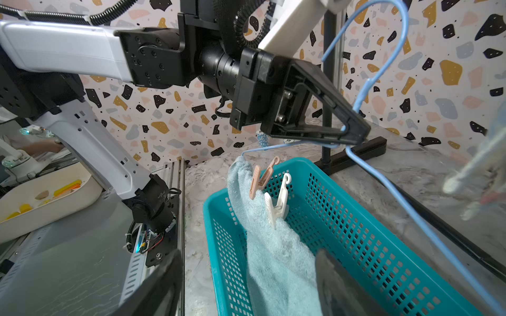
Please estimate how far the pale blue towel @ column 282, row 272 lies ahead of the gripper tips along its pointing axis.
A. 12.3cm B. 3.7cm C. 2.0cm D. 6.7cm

A

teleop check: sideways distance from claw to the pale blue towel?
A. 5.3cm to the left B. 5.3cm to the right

B

